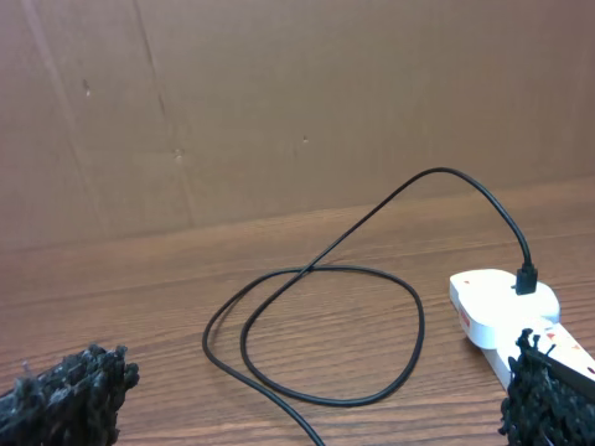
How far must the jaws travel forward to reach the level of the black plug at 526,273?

18.4 centimetres

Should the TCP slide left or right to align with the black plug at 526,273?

Right

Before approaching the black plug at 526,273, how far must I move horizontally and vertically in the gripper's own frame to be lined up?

Right 15.2 centimetres, down 8.8 centimetres

